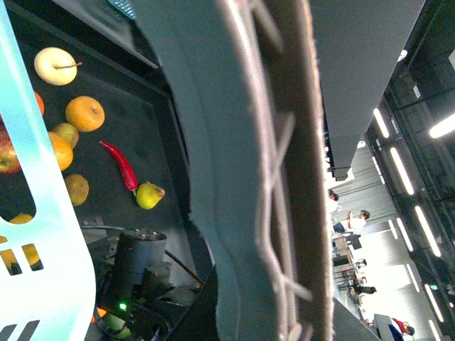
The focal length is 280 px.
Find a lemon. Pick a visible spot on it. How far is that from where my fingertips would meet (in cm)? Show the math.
Where the fingertips would meet: at (251, 233), depth ≈ 10.2 cm
Lemon: at (149, 195), depth ≈ 73.6 cm
Ahead = object depth − fingertip depth = 73.6 − 10.2 = 63.4 cm
Right of the fingertips ≈ -20.9 cm
Down from the fingertips ≈ 3.4 cm
Distance = √(ahead² + right² + down²) = √(63.4² + (-20.9)² + 3.4²) = 66.8 cm
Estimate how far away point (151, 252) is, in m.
0.37
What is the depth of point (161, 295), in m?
0.37
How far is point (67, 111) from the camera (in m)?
0.61
